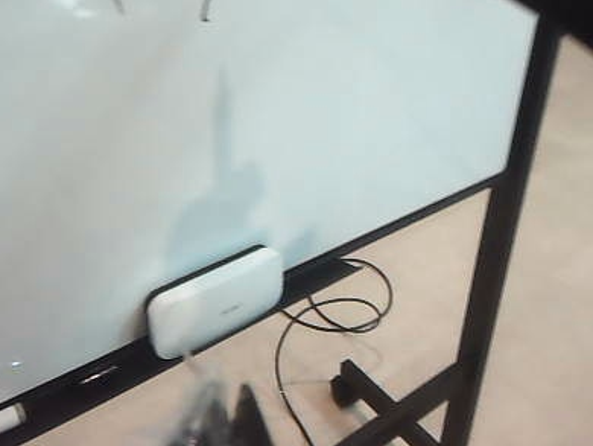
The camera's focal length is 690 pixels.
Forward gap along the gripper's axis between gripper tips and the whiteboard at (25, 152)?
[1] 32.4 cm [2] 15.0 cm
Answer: [1]
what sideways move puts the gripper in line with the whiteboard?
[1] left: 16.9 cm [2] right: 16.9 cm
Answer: [1]
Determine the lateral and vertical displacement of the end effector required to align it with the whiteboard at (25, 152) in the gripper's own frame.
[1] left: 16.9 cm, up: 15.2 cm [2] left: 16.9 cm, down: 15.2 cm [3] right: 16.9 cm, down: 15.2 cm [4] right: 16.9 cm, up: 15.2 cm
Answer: [2]
